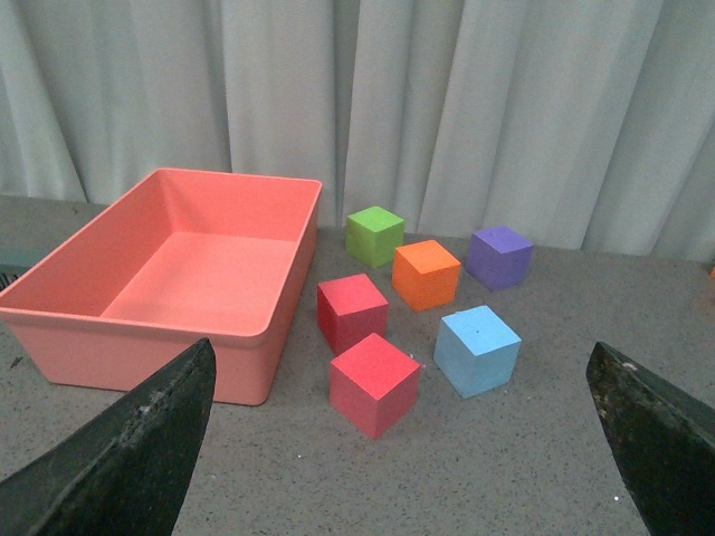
Input: What's the camera-distance offset of the point at (546, 154) beyond the point at (370, 457) (cm)?
Output: 26.2cm
Input: Estimate the true distance between the point at (435, 184) and the point at (242, 297). Use cm.
Output: 34.0cm
Input: Estimate the camera's range to the point at (272, 140). Use cm.
Output: 68.4cm
Input: depth of the point at (435, 184)
Use cm.
Output: 69.3cm
